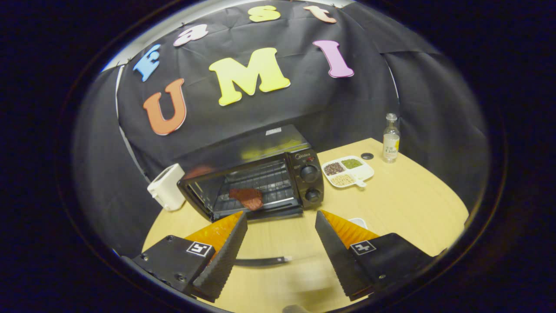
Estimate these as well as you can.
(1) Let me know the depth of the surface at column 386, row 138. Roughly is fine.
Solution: 0.38 metres
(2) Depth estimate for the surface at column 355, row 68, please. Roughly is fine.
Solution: 0.53 metres
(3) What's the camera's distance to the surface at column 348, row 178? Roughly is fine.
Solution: 0.41 metres
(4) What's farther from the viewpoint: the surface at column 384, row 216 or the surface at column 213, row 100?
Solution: The surface at column 213, row 100
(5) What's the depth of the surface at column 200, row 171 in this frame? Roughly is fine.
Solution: 0.30 metres
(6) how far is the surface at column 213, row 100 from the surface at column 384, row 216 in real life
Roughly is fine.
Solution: 0.83 metres
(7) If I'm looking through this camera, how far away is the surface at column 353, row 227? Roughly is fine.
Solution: 0.10 metres
